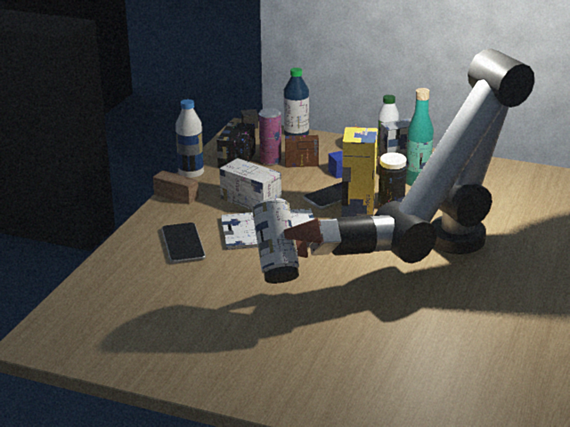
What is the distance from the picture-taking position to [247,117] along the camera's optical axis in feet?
9.23

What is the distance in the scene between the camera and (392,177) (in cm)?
238.9

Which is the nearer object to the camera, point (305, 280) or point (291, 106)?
point (305, 280)

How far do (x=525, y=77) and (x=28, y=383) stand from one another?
1.78 metres

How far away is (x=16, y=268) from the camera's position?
374.4cm

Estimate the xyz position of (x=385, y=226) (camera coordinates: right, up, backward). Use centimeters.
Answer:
(19.5, -2.5, -210.9)

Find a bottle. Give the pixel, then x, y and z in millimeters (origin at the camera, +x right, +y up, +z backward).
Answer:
(189, 141), at (-225, 168, -2546)

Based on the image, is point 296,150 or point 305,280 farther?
point 296,150

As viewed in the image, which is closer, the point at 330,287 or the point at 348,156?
the point at 330,287

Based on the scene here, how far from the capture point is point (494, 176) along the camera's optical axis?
2580 millimetres

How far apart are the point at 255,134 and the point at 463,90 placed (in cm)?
59.0

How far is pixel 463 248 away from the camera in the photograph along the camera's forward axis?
7.407 feet

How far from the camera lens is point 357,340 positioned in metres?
2.00

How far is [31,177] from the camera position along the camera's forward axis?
3.77 metres

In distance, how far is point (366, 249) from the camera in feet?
6.91

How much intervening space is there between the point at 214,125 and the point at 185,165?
2213mm

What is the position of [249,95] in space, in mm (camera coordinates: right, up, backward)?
(-164, 551, -5070)

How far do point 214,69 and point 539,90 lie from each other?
9.142 ft
